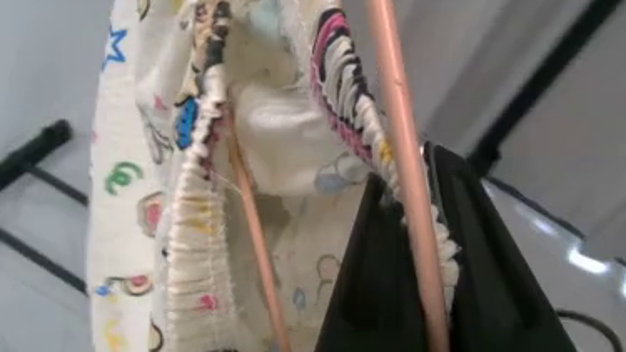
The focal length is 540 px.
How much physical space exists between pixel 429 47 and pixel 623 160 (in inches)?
22.35

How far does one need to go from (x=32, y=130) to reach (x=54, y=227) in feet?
0.822

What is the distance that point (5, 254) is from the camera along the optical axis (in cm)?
107.8

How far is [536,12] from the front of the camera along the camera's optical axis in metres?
1.124

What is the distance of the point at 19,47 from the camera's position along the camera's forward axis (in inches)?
53.29

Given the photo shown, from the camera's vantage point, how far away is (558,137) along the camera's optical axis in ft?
4.322

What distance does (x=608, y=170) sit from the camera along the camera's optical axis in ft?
4.323

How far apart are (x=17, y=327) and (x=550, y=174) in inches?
49.74

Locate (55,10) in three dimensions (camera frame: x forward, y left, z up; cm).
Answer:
(145.5, 65.6, 42.5)

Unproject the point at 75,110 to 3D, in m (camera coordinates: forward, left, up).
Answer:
(1.308, 0.544, 0.151)

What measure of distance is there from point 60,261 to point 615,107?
4.070 ft

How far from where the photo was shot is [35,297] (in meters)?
1.050

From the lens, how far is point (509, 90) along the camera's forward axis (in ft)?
4.230

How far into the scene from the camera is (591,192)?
1386 millimetres

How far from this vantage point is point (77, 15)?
1469 mm

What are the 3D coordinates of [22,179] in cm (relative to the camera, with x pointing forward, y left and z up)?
(117.5, 59.5, -0.7)
